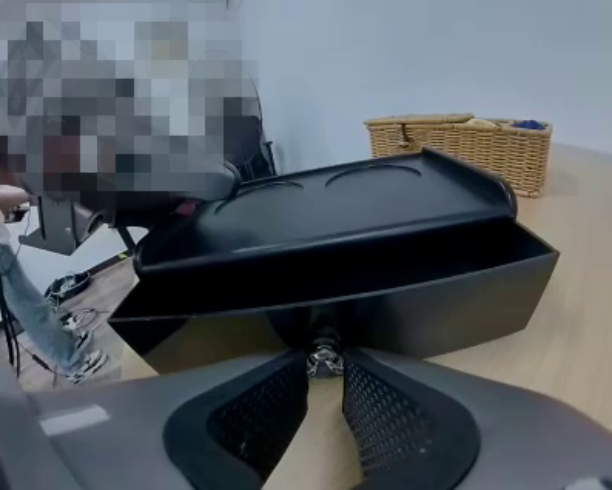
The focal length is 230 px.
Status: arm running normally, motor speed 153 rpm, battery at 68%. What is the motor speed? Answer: The motor speed is 153 rpm.
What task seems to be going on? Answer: The robot seems to be opening or closing a black drawer.
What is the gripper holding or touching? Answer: A small shiny knob
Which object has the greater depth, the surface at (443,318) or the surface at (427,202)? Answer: the surface at (427,202)
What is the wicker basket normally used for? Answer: Storing or carrying things
